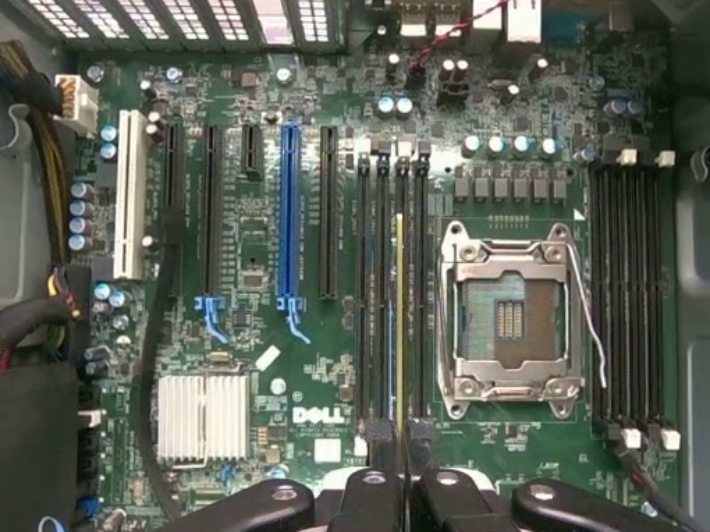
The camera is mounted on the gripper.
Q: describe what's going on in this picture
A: a camera is looking down into an open computer case with a green dell motherboard inside. there's a processor socket with a metal frame on the right, several long slots on the left and a pale finned heatsink near the lower left. black gripper fingers reach in from the bottom edge, and some dark cables run along the sides.
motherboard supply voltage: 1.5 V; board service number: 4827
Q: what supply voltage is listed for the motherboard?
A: 1.5 V
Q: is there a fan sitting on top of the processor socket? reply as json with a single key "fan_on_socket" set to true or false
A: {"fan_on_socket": false}
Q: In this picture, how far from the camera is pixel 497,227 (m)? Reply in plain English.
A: About 0.289 m.
